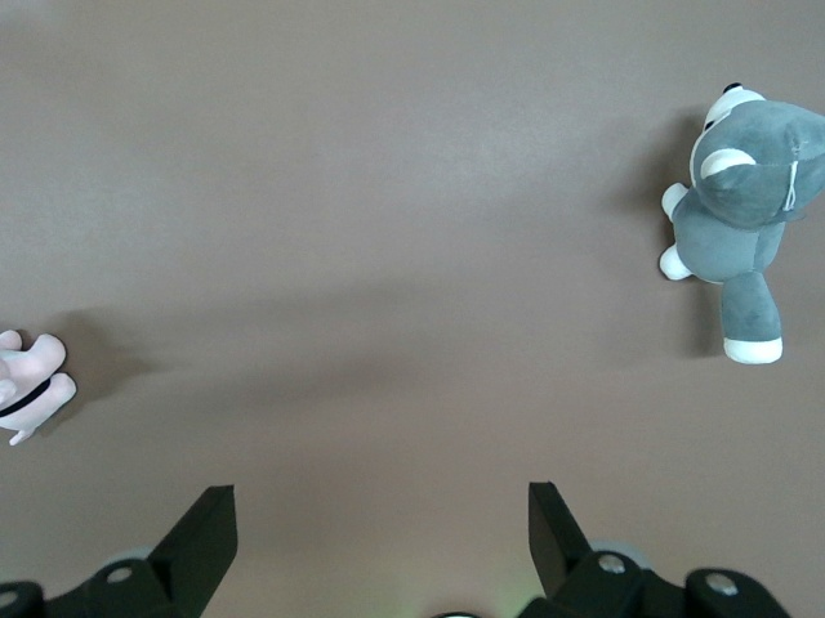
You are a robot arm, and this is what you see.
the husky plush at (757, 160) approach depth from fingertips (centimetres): 28.3
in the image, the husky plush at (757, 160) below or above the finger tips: above
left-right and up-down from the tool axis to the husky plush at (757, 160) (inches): 12.2 to the right and 6.3 up
